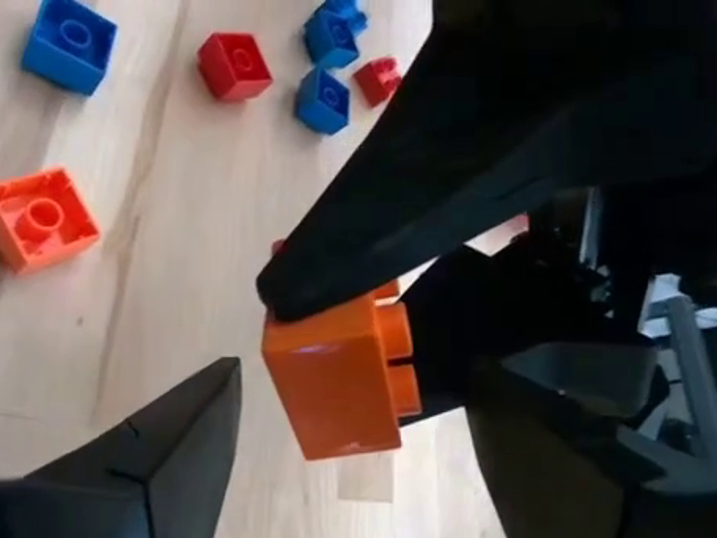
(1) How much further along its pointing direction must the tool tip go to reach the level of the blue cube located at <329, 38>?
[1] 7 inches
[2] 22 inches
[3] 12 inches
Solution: 3
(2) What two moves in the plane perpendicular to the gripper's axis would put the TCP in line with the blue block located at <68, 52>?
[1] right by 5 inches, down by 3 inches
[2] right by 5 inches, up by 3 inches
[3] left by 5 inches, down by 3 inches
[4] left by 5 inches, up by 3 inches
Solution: 4
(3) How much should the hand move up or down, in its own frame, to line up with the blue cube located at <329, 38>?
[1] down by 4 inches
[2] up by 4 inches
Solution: 2
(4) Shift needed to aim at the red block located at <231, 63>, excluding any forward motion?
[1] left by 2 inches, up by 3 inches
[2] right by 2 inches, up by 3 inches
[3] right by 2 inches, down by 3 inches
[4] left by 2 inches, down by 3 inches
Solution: 1
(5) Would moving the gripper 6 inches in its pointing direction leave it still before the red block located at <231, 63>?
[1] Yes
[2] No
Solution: 1
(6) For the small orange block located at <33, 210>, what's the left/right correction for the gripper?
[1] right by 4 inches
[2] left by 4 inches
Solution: 2
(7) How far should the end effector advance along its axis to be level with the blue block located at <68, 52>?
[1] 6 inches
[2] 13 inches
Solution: 1
